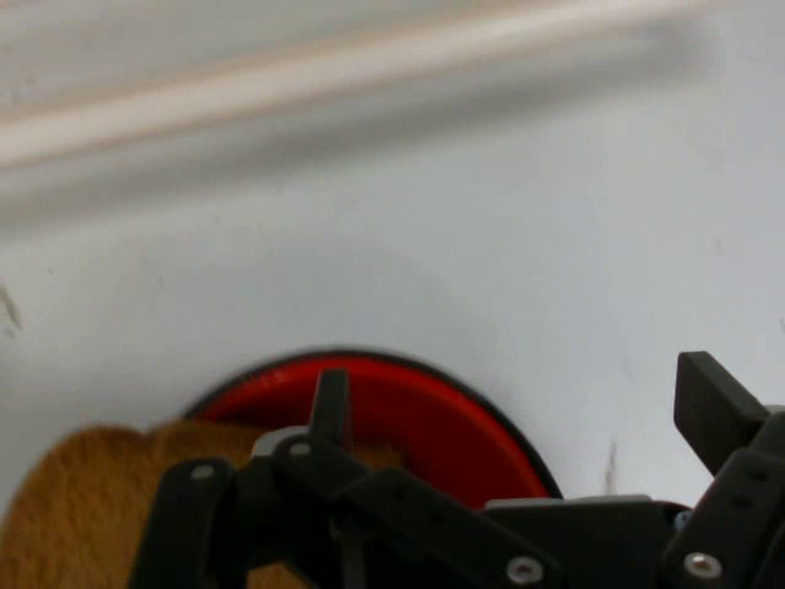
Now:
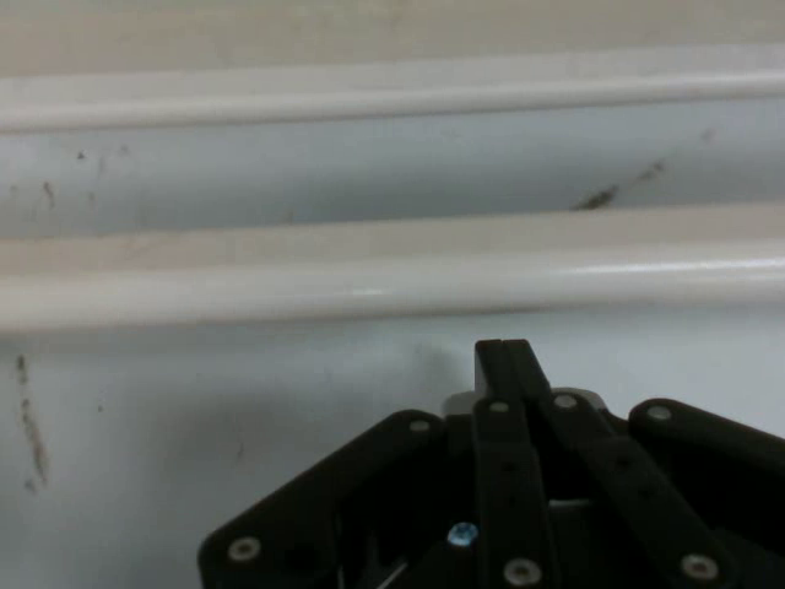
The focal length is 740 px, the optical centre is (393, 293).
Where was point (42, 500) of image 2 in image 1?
[20, 340]
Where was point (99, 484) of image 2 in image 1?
[61, 322]
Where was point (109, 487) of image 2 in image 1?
[69, 323]
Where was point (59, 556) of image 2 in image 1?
[41, 375]
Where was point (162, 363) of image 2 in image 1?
[91, 233]
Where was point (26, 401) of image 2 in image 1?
out of view
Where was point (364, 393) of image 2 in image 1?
[245, 228]
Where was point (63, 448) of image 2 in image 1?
[28, 303]
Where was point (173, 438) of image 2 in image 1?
[109, 282]
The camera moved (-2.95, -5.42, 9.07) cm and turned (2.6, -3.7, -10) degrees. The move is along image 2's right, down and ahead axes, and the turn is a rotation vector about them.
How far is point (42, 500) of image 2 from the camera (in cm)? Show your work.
Same point in image 1: (20, 340)
Lens distortion: small
Without the rotation = (20, 340) rotated by (-2.6, 3.7, 10) degrees = (72, 312)
Shift in y = 312 - 500 = -188 px
Pixels from centre = 312 - 293 = 19 px
Depth = (focal length * move down - pixels from centre * move ahead) / shift = (740 * (-5.42) - 19 * 9.07) / (-188) = (-4010.8 - 172.33) / (-188) = -4183.13 / (-188) = 22.3 cm
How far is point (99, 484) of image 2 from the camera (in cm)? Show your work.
Same point in image 1: (61, 322)
Lens distortion: small
Without the rotation = (61, 322) rotated by (-2.6, 3.7, 10) degrees = (113, 302)
Shift in y = 302 - 484 = -182 px
Pixels from centre = 302 - 293 = 9 px
Depth = (focal length * move down - pixels from centre * move ahead) / shift = (740 * (-5.42) - 9 * 9.07) / (-182) = (-4010.8 - 81.63) / (-182) = -4092.43 / (-182) = 22.5 cm
